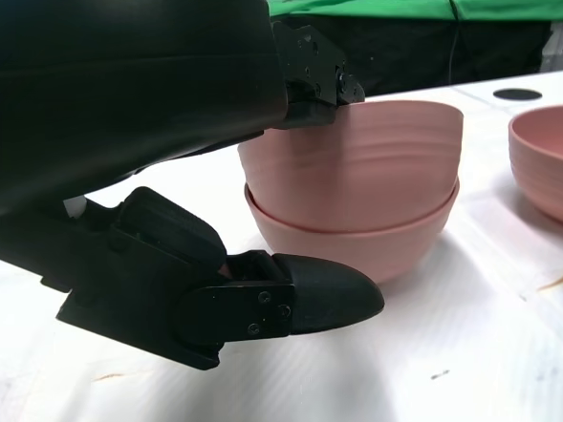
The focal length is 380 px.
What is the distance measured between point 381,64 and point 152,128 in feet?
2.833

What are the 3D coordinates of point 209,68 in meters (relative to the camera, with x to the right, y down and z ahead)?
(-0.014, -0.028, 0.074)

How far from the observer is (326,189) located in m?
0.153

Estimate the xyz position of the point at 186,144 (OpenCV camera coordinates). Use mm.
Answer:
(-19, -13, 76)

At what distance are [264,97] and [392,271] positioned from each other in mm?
130

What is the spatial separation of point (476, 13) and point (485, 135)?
0.613 metres

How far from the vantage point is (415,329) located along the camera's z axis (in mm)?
187

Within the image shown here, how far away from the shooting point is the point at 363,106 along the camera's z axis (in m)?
0.136

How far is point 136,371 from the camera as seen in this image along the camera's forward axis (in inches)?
7.27

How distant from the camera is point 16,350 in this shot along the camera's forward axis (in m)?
0.205

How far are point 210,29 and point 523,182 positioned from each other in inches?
9.77

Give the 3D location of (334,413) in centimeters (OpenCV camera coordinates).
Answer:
(2.2, 8.5, 15.5)

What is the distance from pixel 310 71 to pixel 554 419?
160 millimetres

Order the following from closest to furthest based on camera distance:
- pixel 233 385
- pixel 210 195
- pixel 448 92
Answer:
pixel 233 385, pixel 210 195, pixel 448 92

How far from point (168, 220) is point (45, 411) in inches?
5.60

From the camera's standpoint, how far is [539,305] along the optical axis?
0.623ft

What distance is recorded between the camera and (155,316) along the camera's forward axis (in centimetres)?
8.9

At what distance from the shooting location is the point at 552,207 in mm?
235

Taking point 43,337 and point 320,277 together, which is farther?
point 43,337

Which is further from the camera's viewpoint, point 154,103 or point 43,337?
point 43,337

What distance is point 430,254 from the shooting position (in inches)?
9.25

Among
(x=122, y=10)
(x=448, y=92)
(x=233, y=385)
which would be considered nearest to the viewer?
(x=122, y=10)

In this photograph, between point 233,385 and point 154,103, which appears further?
point 233,385
